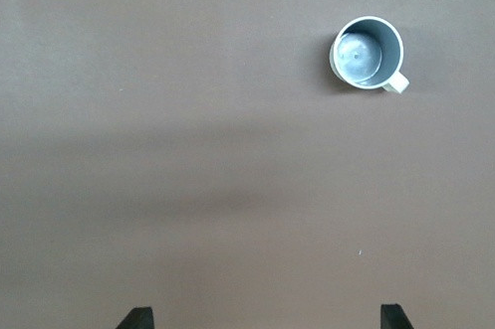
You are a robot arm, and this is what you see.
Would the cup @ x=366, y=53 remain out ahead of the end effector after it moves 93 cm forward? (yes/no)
No

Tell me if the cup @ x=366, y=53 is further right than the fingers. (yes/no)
Yes

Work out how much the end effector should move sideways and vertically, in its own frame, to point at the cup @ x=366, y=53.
Right 11.3 cm; up 17.9 cm

